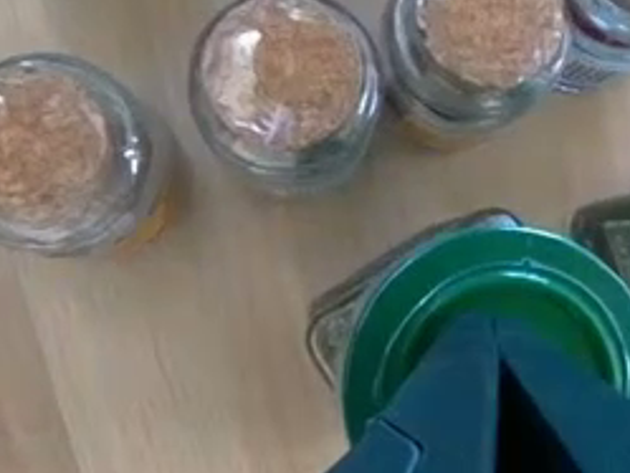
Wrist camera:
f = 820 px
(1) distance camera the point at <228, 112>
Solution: About 15.8 cm
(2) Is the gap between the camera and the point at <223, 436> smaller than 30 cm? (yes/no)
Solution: Yes
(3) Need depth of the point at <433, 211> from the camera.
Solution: About 21.8 cm
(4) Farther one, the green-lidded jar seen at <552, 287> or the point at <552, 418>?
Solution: The green-lidded jar seen at <552, 287>
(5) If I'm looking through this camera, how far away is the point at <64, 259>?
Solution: About 21.6 cm
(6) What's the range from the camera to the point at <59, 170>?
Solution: About 15.7 cm
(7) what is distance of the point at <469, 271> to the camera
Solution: About 10.7 cm
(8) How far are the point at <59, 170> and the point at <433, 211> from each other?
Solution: About 10.0 cm
